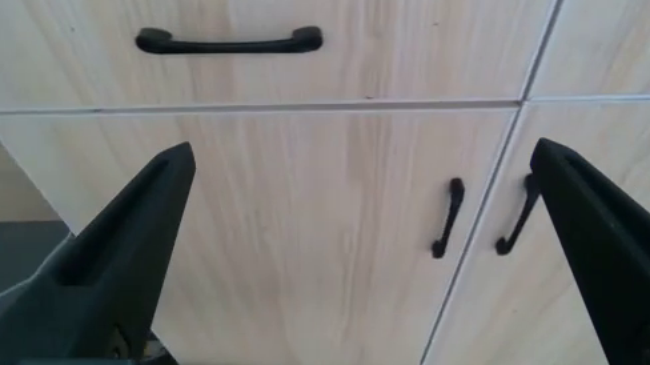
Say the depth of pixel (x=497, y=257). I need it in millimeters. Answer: 605 mm.
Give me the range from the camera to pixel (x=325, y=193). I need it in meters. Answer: 0.485 m.
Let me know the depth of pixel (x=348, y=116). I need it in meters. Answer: 0.393 m.
